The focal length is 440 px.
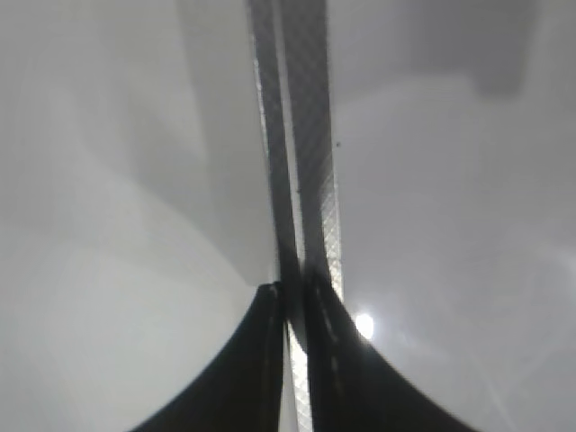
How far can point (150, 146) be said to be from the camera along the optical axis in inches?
4.40

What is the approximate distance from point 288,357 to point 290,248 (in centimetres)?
3.6

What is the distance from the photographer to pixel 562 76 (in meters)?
0.11

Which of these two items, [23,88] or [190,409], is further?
[23,88]

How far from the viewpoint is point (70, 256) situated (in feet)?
0.40

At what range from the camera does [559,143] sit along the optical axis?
4.55 inches

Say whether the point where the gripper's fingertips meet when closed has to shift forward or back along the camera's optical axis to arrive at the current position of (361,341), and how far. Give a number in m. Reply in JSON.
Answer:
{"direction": "back", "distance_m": 0.032}

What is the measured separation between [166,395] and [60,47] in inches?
4.23

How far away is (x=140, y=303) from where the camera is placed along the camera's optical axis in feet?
0.43

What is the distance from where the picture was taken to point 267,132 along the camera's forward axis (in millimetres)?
116

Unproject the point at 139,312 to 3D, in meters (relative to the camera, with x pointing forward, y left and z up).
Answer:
(0.131, 0.044, -0.033)

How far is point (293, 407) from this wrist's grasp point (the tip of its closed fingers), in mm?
45

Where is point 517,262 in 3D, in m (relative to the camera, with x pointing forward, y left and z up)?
(0.137, -0.070, -0.019)

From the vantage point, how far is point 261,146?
0.12 m

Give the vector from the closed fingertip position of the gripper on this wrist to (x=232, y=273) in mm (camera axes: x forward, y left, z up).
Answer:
(8, 19, 15)

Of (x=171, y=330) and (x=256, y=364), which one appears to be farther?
(x=171, y=330)

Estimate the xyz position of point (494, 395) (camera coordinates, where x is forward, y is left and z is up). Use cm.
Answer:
(15.7, -7.2, -6.8)

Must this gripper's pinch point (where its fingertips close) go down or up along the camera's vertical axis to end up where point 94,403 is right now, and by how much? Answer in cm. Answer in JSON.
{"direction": "down", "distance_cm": 3.0}

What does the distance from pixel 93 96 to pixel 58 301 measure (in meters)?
0.06

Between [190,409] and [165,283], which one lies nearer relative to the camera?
[190,409]

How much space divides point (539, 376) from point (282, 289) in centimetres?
10.5

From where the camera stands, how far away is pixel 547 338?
14.9 cm

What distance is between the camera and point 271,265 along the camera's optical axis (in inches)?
5.14

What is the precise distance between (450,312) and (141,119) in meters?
0.11

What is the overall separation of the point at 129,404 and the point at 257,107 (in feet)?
0.34
